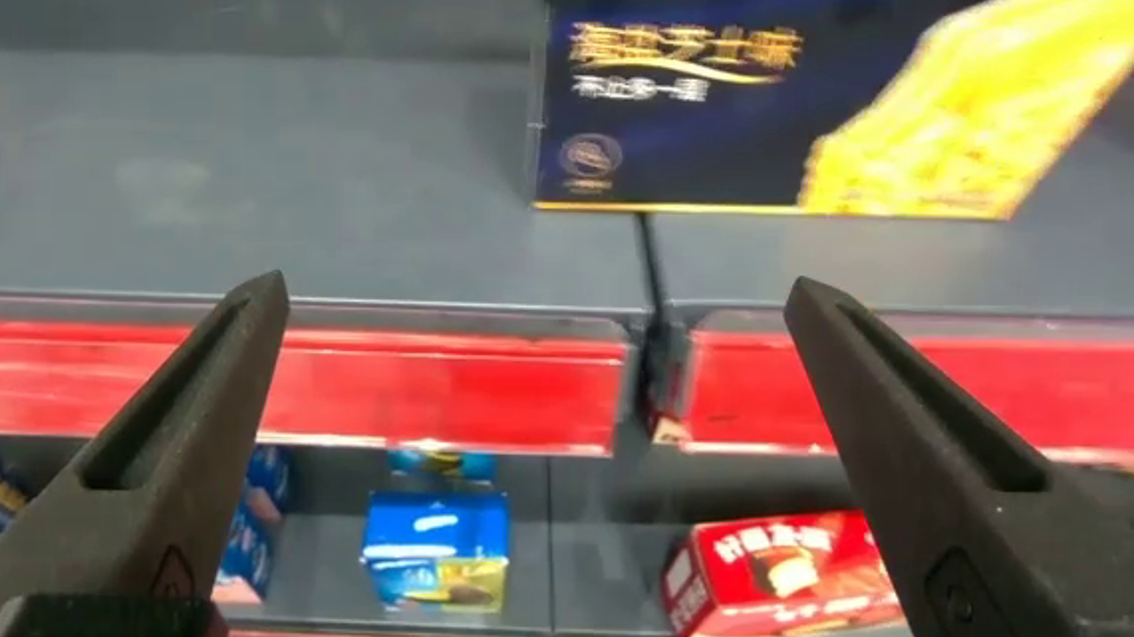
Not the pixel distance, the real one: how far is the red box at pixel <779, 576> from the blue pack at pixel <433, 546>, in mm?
237 millimetres
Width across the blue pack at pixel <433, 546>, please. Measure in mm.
96 millimetres
